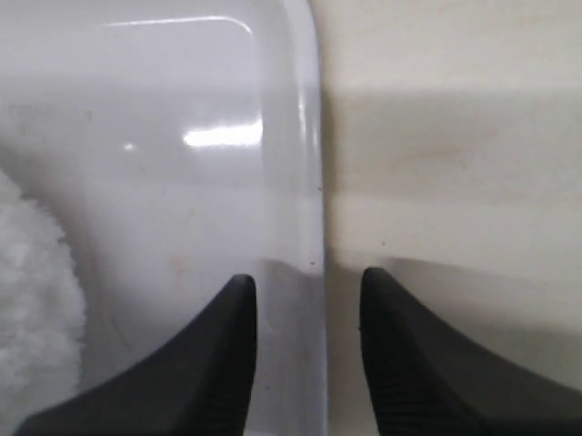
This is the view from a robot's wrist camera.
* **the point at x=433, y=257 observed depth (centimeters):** 13.0
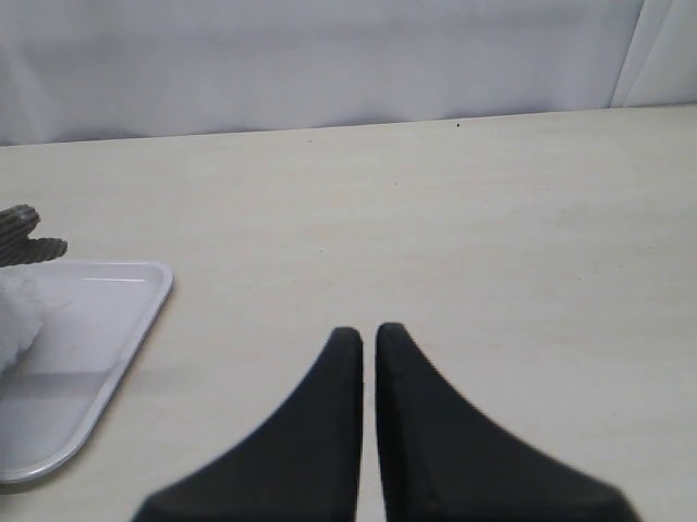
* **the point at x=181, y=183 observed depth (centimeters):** 59.2
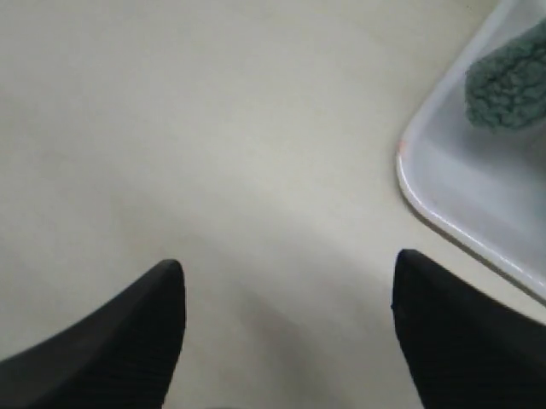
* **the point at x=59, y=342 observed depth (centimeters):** 7.5
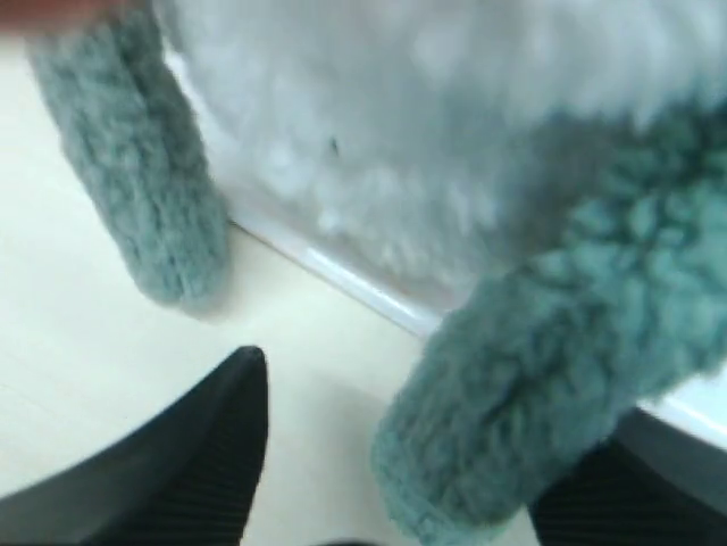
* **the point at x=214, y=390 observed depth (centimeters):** 9.5
